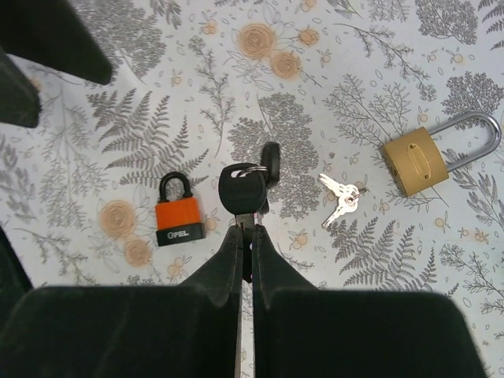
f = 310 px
<question>To push the brass padlock seen at [413, 159] off the nearer of the photo's left and right edges, which side of it do I poke, right or left?
[1] right [2] left</question>
<answer>2</answer>
<question>Suppose this photo were printed on window glass so it reads correctly from indoors. Seen from outdoors, is the orange padlock seen at [179, 218] to the left or right of the brass padlock seen at [413, 159]?
[1] right [2] left</question>
<answer>1</answer>
